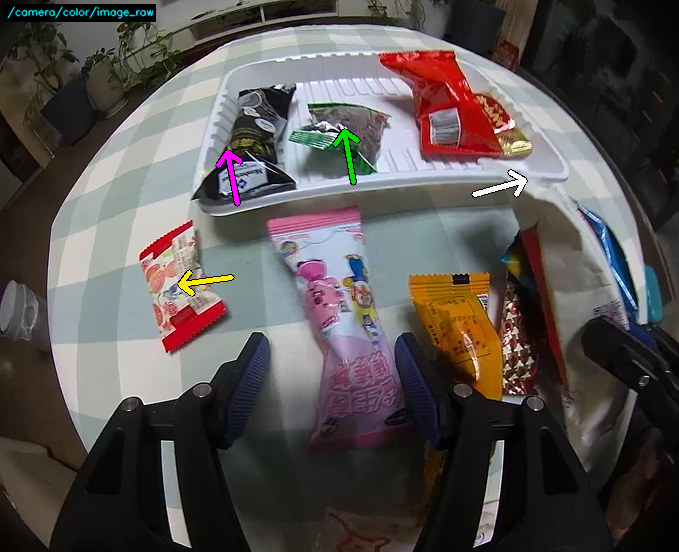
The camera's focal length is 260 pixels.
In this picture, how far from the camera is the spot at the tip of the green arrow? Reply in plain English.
Somewhere near 14.1 cm.
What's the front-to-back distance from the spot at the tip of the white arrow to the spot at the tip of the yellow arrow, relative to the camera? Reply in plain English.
Roughly 3.9 cm.
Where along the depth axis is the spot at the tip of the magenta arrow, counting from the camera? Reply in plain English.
About 12.5 cm.
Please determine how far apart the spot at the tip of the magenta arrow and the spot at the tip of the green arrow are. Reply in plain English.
Best guess: 6.9 cm.
